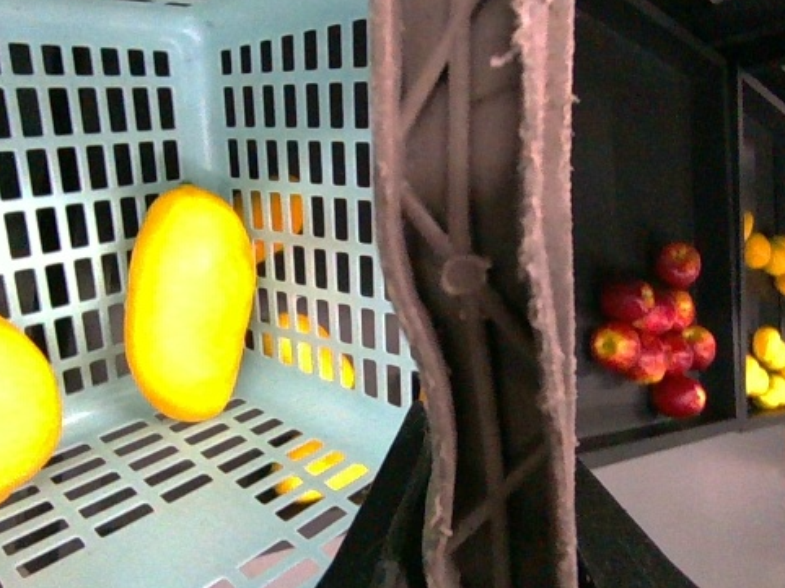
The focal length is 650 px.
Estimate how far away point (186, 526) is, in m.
0.261
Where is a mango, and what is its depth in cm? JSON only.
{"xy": [189, 300], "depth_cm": 30.0}
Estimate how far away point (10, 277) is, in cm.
28.0
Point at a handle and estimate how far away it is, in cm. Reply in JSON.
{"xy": [463, 259], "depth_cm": 6.9}
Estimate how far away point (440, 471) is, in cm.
6.8
